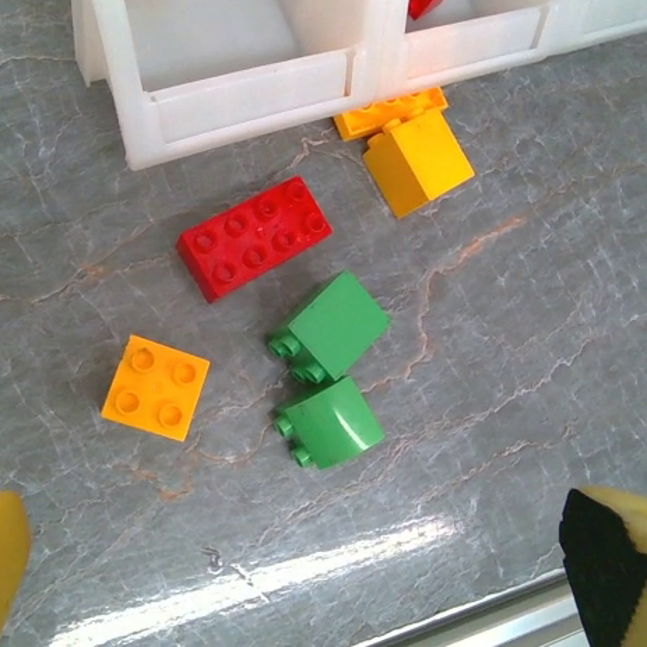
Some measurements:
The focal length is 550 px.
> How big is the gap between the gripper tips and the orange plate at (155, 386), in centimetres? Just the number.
11.8
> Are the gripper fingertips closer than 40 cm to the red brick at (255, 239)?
Yes
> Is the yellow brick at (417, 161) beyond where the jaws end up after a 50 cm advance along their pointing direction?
No
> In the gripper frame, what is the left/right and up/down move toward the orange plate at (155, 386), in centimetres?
4.9 left and 4.0 down
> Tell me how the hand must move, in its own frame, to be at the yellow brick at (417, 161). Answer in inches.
2.4 right, 0.9 up and 7.8 forward
